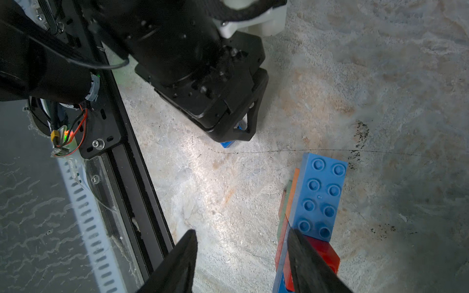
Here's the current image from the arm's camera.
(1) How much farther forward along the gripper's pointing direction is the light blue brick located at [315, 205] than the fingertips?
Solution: Still 3.7 cm.
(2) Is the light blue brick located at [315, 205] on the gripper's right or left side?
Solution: Right for the light blue brick located at [315, 205].
